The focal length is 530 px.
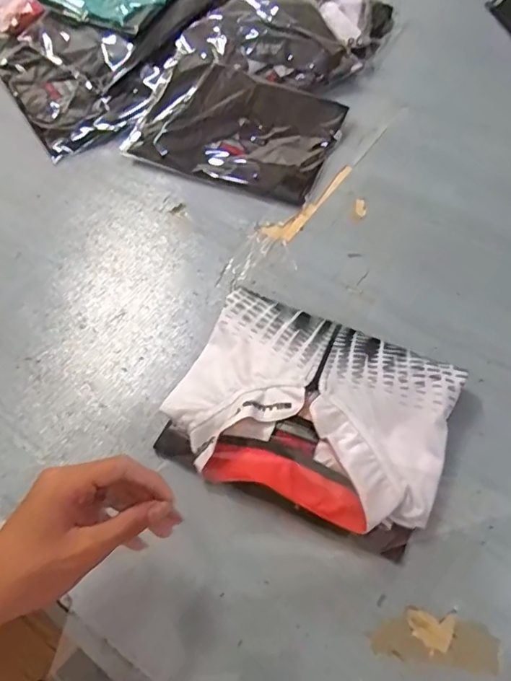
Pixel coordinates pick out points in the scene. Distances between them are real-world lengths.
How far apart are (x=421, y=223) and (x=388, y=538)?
36.2 cm

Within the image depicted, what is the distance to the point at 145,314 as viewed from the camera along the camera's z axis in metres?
0.56

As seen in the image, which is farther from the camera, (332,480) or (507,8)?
(507,8)

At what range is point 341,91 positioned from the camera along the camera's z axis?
0.76m

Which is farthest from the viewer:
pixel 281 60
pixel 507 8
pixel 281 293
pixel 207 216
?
pixel 507 8

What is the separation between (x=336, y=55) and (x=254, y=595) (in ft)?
2.29

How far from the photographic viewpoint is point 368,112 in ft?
2.42

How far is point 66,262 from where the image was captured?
0.59 metres

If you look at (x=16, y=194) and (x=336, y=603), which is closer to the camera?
(x=336, y=603)

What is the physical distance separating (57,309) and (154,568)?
0.928ft

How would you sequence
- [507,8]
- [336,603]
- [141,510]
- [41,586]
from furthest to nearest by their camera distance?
[507,8] → [336,603] → [141,510] → [41,586]

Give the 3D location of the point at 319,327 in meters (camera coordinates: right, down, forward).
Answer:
(0.060, -0.012, 0.498)

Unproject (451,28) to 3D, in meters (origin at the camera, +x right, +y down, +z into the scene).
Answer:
(0.312, -0.496, 0.850)

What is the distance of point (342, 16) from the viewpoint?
784 mm

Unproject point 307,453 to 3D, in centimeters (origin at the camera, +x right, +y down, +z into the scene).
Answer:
(4.3, 9.4, 44.5)

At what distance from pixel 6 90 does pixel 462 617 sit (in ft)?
2.86

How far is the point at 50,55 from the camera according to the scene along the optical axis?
0.80 meters

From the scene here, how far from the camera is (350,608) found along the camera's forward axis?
40.0 centimetres

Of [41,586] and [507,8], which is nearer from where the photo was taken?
[41,586]

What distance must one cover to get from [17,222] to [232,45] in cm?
40.1

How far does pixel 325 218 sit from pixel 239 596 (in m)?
0.41

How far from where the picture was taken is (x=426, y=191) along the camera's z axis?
645 millimetres

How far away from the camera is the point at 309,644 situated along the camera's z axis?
1.278 ft
